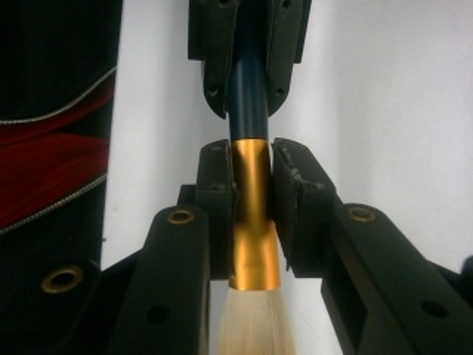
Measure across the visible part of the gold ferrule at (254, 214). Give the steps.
Actual size ≈ 4.1 cm
Edges: (254, 139), (254, 289)
Apparent size = 289 − 139 = 150 px
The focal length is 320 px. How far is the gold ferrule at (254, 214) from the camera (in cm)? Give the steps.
Depth = focal length × actual size / apparent size = 320 × 4.1 / 150 = 8.7 cm
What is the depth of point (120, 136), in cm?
20.3
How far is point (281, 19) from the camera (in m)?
0.093
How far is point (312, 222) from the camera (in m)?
0.076
